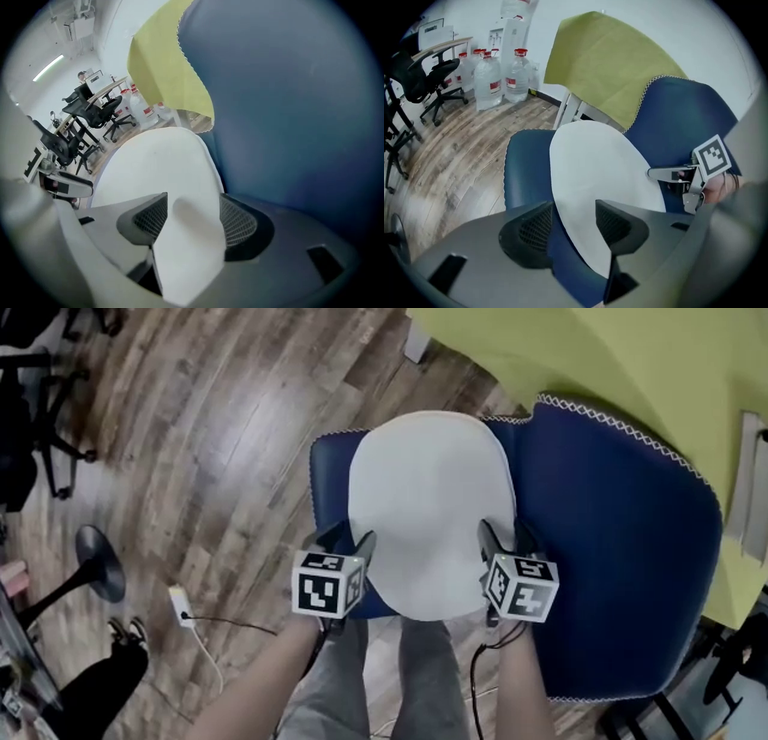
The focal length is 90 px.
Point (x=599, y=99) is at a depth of thirty-two centimetres.
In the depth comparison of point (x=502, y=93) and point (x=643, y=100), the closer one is point (x=643, y=100).
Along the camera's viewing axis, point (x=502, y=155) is fifty-six centimetres out.
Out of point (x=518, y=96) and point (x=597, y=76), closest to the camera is point (x=597, y=76).
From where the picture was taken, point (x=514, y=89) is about seventy-four centimetres away.
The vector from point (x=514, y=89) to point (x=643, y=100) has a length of one hundred fourteen centimetres.
